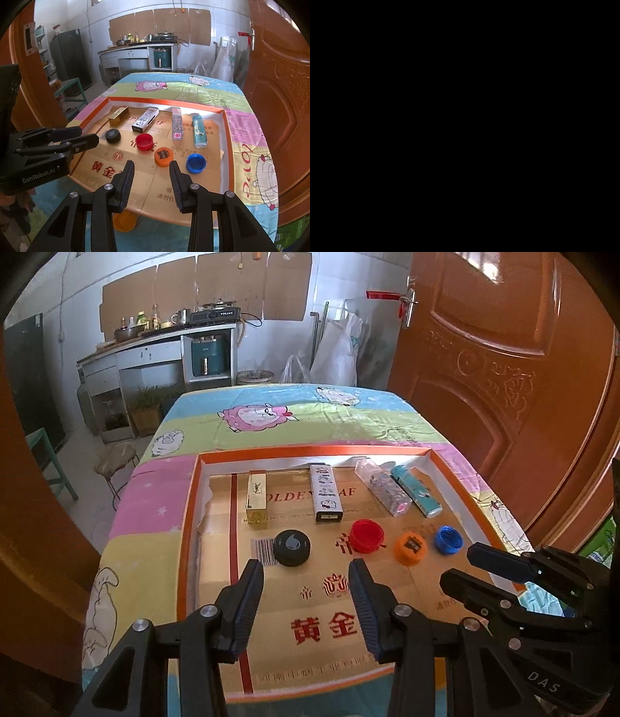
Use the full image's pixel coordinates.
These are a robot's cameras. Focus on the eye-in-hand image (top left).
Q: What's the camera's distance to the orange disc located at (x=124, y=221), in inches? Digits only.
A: 4.8
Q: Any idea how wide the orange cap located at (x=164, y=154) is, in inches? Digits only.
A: 1.1
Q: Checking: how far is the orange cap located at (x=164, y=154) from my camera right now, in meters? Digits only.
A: 0.180
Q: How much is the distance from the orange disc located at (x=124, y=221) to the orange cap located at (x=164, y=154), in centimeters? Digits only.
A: 11.4
